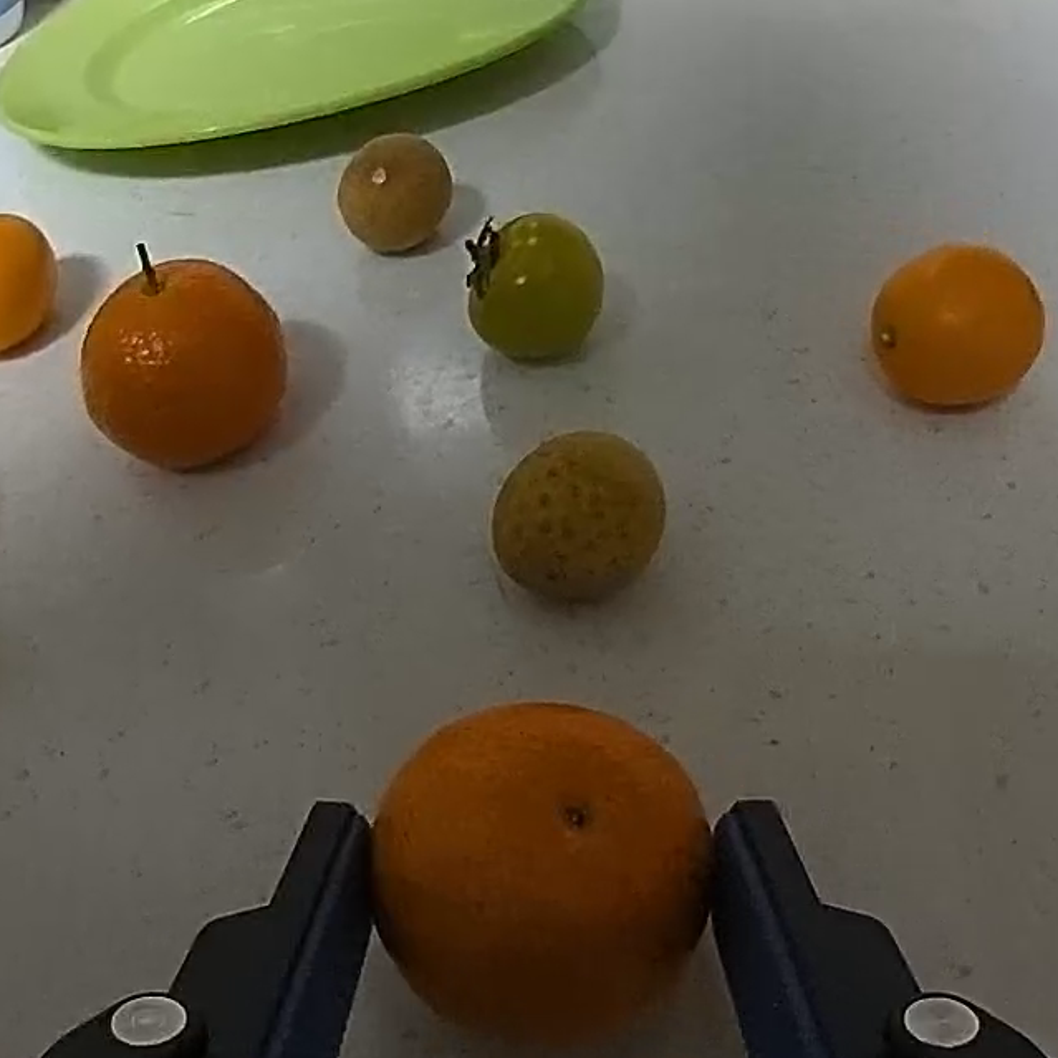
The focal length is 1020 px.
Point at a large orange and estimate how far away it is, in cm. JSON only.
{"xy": [540, 875], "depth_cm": 10.3}
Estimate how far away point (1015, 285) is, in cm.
17.7
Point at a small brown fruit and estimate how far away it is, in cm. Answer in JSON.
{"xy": [393, 194], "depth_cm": 22.3}
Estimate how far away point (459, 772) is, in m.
0.112
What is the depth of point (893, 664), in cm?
15.9
